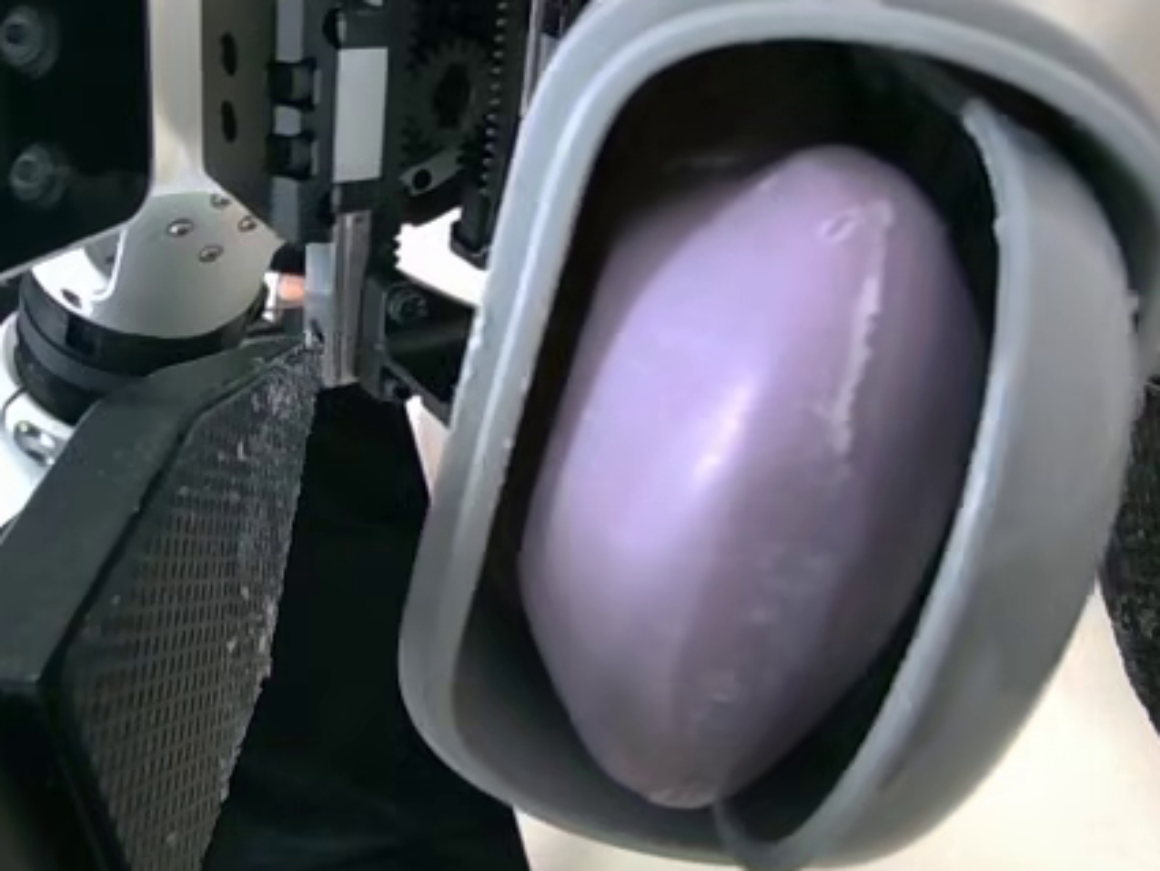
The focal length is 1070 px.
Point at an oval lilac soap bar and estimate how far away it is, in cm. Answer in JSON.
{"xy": [749, 487], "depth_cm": 5.8}
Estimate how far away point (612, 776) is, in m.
0.070
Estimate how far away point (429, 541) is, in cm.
7.4
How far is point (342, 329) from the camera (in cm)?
17.6
